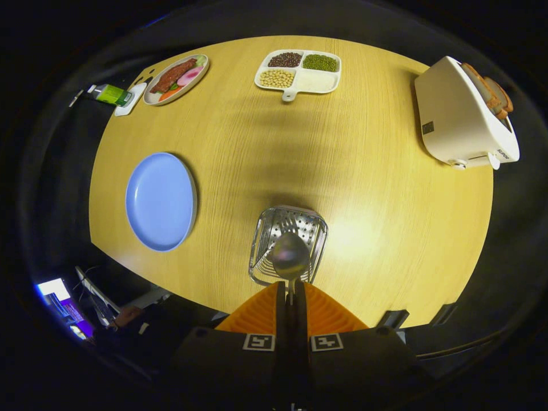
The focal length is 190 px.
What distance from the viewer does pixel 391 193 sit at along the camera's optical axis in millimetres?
262

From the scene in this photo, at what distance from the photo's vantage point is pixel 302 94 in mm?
285

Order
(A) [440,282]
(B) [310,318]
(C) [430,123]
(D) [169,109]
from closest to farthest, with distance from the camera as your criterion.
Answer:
1. (B) [310,318]
2. (C) [430,123]
3. (A) [440,282]
4. (D) [169,109]

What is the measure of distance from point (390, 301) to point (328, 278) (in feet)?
0.49

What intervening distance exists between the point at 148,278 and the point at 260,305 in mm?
441

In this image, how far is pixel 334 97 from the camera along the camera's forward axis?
0.27 meters

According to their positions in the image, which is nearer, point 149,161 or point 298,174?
point 298,174

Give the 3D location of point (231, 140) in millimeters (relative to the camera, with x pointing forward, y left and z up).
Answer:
(314, 79, 135)

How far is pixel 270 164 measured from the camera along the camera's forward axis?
0.30 metres

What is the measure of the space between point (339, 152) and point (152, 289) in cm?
155.2

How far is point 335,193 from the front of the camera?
28.1 cm

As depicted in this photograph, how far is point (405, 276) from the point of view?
256mm

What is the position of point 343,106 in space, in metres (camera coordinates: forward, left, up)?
(0.272, -0.117, 0.204)

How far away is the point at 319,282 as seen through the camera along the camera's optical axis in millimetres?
291

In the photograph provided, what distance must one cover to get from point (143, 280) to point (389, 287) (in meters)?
1.62

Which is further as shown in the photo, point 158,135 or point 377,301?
point 158,135

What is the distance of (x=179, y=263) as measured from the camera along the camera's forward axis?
34.4 centimetres

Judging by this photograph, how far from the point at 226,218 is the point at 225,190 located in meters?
0.06

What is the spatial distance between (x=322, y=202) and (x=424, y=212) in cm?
18.7

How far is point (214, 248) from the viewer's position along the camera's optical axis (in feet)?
1.06

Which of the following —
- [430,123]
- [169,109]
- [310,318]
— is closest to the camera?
[310,318]

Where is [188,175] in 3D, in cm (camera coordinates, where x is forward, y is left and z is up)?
(29.8, 15.0, 6.0)

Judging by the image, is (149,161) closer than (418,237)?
No
